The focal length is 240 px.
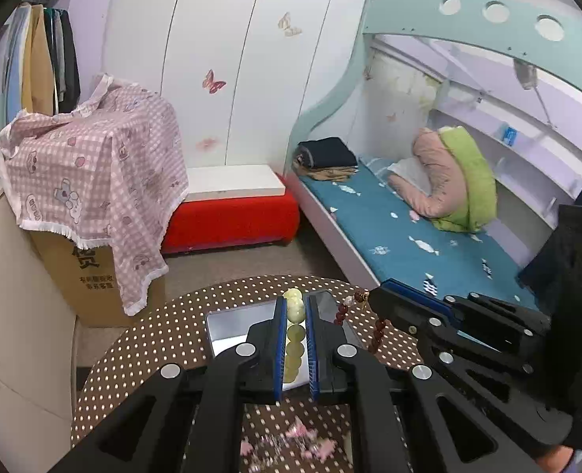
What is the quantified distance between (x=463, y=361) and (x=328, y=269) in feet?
4.47

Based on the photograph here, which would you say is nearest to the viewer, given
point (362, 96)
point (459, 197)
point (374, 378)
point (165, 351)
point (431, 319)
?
point (374, 378)

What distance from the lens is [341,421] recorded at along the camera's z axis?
0.21m

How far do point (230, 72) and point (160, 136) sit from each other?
55.7 cm

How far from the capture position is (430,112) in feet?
5.24

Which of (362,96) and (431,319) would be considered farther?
(362,96)

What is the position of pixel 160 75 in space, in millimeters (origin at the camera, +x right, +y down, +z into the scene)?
(-667, -818, 906)

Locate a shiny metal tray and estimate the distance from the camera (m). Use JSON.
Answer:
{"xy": [233, 325], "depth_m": 0.225}

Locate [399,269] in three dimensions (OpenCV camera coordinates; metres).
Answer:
(0.419, 0.128, 0.874)

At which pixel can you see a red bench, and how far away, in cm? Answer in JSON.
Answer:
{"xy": [233, 218], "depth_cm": 120.7}

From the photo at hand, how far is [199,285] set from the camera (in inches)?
45.64

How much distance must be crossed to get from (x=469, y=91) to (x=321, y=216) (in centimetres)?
158.9

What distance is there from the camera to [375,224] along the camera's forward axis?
3.598 ft

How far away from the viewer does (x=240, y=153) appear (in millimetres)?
1390

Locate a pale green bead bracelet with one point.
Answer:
[294,339]

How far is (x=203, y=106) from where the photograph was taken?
1120 mm

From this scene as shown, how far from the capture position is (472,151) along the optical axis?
109.4 cm

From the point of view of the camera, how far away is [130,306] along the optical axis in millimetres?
635

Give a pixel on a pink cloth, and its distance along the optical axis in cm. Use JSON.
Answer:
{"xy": [94, 183], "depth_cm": 46.0}

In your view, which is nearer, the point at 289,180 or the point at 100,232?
the point at 100,232

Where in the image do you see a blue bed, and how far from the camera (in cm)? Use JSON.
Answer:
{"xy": [416, 246], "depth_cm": 102.4}

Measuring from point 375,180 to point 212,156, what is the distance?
104.0cm
